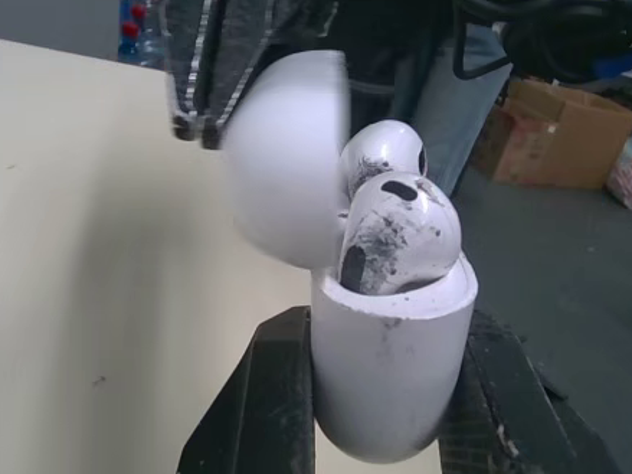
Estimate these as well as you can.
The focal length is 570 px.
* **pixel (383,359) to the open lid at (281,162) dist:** 1.1 inches
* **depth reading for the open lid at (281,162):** 2.9 inches
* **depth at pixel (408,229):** 2.5 inches
